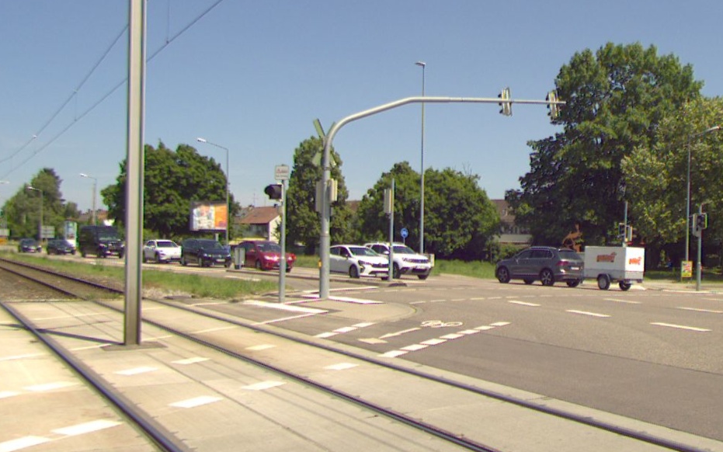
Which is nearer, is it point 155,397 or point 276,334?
point 155,397

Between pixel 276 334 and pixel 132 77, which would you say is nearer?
pixel 132 77

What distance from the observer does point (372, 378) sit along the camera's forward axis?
8.80 m

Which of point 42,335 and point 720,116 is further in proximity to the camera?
point 720,116

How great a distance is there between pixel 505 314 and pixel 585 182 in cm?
6010

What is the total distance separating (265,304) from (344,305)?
88.8 inches

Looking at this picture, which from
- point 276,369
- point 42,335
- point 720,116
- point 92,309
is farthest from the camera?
point 720,116

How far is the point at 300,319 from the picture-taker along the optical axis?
15.5 meters

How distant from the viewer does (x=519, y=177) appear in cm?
7504

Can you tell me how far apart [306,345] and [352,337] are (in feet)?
3.81

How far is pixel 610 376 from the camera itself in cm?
872

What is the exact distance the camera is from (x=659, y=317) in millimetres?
15276

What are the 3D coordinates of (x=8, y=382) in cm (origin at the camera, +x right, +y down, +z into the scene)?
(-369, 159, 851)

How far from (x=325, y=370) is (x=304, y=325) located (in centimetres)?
490

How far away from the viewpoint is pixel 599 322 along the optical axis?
1444 centimetres

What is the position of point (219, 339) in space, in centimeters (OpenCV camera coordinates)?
(-220, 173, 1242)

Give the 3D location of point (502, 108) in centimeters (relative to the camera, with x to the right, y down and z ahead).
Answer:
(472, -373, 2528)

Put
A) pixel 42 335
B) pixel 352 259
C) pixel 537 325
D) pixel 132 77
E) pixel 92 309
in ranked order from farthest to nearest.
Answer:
pixel 352 259, pixel 92 309, pixel 537 325, pixel 42 335, pixel 132 77

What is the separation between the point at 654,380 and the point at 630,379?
260 millimetres

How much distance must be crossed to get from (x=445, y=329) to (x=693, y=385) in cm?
572

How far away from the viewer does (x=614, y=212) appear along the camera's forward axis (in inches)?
2696

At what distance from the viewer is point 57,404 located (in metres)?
7.38

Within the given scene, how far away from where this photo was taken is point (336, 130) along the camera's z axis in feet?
70.8
